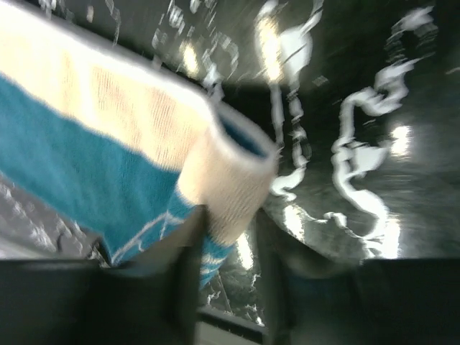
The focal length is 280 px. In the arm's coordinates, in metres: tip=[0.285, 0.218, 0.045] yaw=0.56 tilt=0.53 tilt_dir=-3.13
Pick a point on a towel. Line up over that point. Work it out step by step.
Towel: pixel (118, 144)
Spot straight below the gripper: (229, 212)
Offset right in the image ≈ -0.086 m
Offset up in the image ≈ 0.015 m
Image right, in the arm's axes = (cos(yaw), sin(yaw)) = (cos(0.56), sin(0.56)) = (0.847, 0.531)
Image up, in the arm's axes = (-sin(yaw), cos(yaw)) = (-0.531, 0.847)
Move = offset right × image right + offset up × image up = -0.086 × (0.847, 0.531) + 0.015 × (-0.531, 0.847) = (-0.081, -0.033) m
Target = tip + move = (0.285, 0.218) + (-0.081, -0.033) = (0.204, 0.185) m
Distance to move = √((-0.081)² + (-0.033)²) = 0.087 m
Lined up before moving (within 0.02 m)? 0.087 ≥ 0.02, so no
